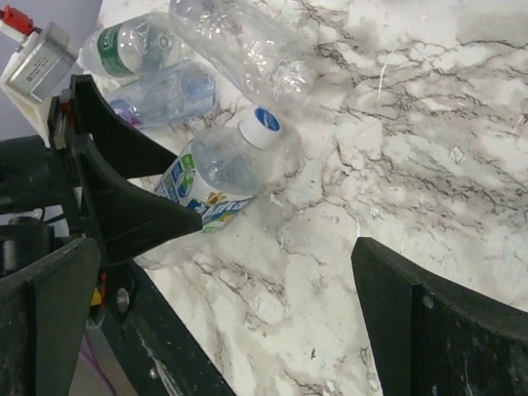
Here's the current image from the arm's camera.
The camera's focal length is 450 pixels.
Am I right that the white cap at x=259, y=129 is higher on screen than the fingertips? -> Yes.
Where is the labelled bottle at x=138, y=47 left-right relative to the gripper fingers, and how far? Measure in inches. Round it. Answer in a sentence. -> Seen from the wrist camera, the labelled bottle at x=138, y=47 is offset from the fingertips by 4 inches to the left.
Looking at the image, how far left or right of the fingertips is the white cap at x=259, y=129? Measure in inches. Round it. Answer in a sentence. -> The arm's lateral step to align the jaws with the white cap at x=259, y=129 is 1 inch to the right.
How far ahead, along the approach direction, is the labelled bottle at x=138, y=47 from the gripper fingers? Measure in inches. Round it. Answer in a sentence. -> The remaining forward travel before the fingers are even with the labelled bottle at x=138, y=47 is 13 inches.
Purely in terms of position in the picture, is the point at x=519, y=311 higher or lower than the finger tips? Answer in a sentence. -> The point at x=519, y=311 is lower in the picture.
